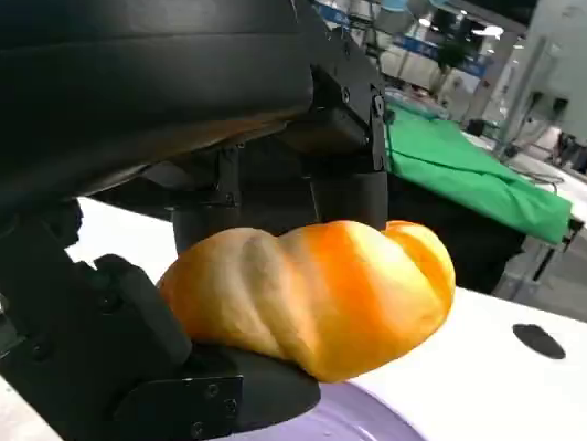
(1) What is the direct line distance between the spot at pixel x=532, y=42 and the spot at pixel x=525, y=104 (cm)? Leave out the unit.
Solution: 19.3
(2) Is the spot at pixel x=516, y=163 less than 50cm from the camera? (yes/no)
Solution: No.
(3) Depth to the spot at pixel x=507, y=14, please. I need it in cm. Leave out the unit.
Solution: 482.4
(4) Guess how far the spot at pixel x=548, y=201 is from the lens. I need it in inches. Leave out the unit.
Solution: 27.3
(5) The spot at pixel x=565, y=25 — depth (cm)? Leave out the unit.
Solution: 107.6
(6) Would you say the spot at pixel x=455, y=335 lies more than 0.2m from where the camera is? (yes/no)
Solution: Yes.
